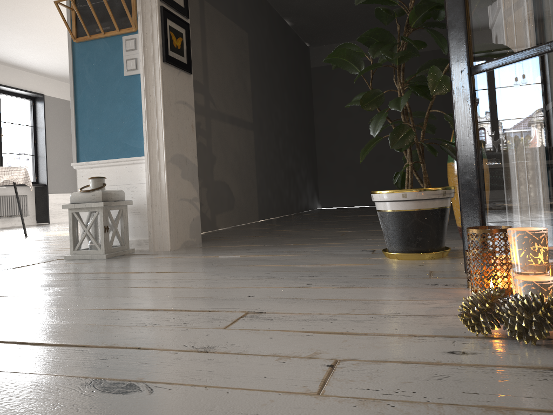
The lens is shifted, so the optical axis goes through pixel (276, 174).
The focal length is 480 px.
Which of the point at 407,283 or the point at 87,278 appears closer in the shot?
the point at 407,283

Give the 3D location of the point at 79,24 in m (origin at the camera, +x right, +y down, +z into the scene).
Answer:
(-1.32, -1.01, 3.20)

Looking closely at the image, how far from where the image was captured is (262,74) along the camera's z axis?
244 inches

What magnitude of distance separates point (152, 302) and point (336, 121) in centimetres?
756

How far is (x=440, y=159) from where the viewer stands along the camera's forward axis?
817 cm

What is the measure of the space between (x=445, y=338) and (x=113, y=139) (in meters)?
2.62

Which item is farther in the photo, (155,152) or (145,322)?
(155,152)

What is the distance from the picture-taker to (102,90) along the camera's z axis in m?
3.14

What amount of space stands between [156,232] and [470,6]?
2170 mm

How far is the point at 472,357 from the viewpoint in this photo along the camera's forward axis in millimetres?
836

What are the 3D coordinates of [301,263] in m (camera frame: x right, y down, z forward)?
(0.11, 0.39, 2.08)

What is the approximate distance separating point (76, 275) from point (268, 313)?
4.06 feet

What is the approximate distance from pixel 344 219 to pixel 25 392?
4343mm

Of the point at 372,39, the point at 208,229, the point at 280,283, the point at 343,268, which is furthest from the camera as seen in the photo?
the point at 208,229

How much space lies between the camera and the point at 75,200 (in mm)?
2797

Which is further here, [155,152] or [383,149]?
[383,149]

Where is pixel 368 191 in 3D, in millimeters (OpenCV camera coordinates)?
(1635, 289, 8535)

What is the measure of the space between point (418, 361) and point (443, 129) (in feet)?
25.8

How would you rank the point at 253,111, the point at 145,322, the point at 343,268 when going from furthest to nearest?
the point at 253,111, the point at 343,268, the point at 145,322

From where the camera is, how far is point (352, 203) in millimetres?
8619

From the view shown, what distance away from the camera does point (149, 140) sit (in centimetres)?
297

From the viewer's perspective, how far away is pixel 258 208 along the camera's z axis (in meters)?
5.73

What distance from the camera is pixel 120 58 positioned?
3102 millimetres
